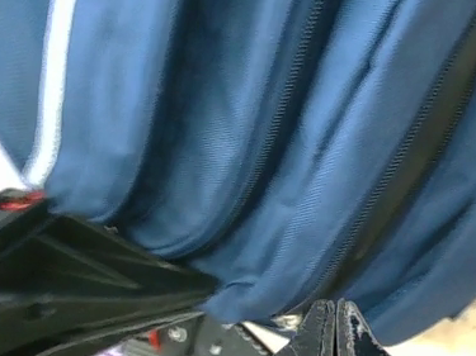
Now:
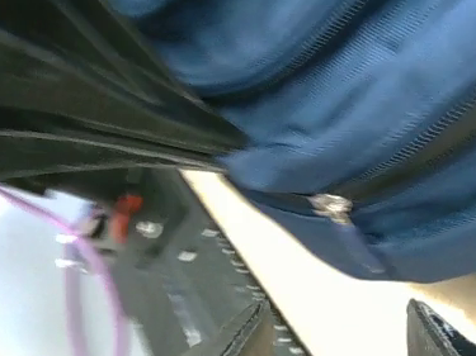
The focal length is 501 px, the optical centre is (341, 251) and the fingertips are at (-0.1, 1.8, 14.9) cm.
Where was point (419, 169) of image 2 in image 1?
[342, 280]
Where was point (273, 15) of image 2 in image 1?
[201, 192]
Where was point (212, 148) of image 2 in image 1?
[189, 302]
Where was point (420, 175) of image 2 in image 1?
[346, 284]
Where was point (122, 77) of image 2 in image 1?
[108, 276]
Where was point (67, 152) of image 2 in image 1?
[86, 348]
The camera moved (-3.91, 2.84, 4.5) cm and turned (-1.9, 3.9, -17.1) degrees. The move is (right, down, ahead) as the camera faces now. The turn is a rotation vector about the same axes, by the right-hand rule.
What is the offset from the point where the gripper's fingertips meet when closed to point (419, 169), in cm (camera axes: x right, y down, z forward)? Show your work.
Same point in image 1: (342, 280)
Lens distortion: small
Corrected for the turn = (342, 280) rotated by (1.9, -3.9, 17.1) degrees = (302, 258)
Disparity in x = 302 - 419 = -117 px
Pixels from centre = 302 - 341 = -39 px
Depth = (focal length × move right - pixels from centre × move ahead) / disparity = (501 × (-3.91) - (-39) × 4.5) / (-117) = (-1958.91 - (-175.5)) / (-117) = -1783.41 / (-117) = 15.2 cm
Right of the camera = (x - centre x) × depth / focal length = (419 - 341) × 15.2 / 501 = 2.4 cm
Down from the camera = (y - centre y) × depth / focal length = (169 - 251) × 15.2 / 501 = -2.5 cm
From the fingertips = (right, down, depth) - fingertips = (2.4, -2.5, 15.2) - (-0.1, 1.8, 14.9) = (2.5, -4.3, 0.3) cm
Between the fingers? no
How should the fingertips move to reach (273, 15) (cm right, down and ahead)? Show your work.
Same point in image 1: (201, 192)
Lens distortion: small
Corrected for the turn = (201, 192) rotated by (1.9, -3.9, 17.1) degrees = (190, 129)
Disparity in y = 129 - 15 = 114 px
Pixels from centre = 129 - 251 = -122 px
Depth = (focal length × move down - pixels from centre × move ahead) / disparity = (501 × 2.84 - (-122) × 4.5) / 114 = (1422.84 - (-549)) / 114 = 1971.84 / 114 = 17.3 cm
Right of the camera = (x - centre x) × depth / focal length = (273 - 341) × 17.3 / 501 = -2.3 cm
Down from the camera = (y - centre y) × depth / focal length = (15 - 251) × 17.3 / 501 = -8.1 cm
From the fingertips = (right, down, depth) - fingertips = (-2.3, -8.1, 17.3) - (-0.1, 1.8, 14.9) = (-2.2, -9.9, 2.4) cm
Between the fingers? no
